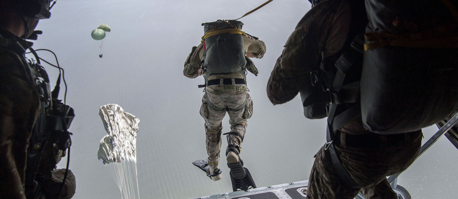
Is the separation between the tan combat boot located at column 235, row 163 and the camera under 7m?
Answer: Yes
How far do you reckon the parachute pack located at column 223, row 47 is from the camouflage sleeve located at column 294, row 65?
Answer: 1.43m
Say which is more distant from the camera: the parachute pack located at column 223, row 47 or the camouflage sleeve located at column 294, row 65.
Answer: The parachute pack
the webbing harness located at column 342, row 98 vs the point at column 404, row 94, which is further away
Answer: The webbing harness located at column 342, row 98
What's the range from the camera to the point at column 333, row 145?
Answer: 1.61m
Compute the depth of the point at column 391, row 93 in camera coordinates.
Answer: 1.24m
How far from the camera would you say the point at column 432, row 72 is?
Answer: 1.20m
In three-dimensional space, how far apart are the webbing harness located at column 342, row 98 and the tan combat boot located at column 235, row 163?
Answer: 1.96m
